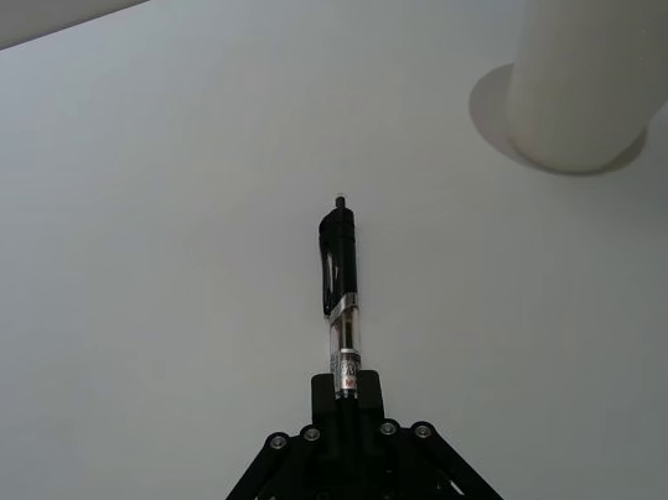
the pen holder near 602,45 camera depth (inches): 7
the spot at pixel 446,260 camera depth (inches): 8
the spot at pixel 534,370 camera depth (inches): 7
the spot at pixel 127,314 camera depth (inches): 8
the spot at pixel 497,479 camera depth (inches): 7
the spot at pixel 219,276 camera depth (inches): 8
